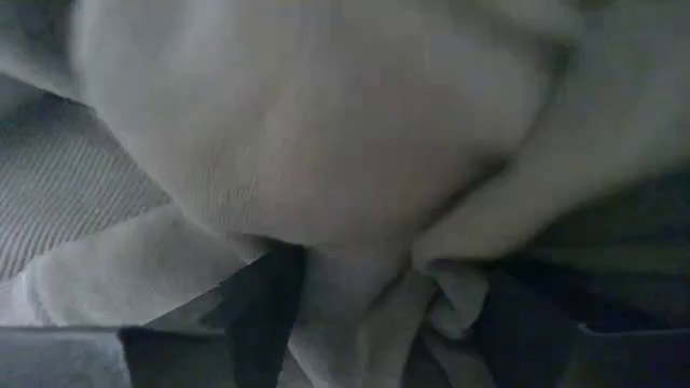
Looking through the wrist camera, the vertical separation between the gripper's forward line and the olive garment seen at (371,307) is 0.2 in down.
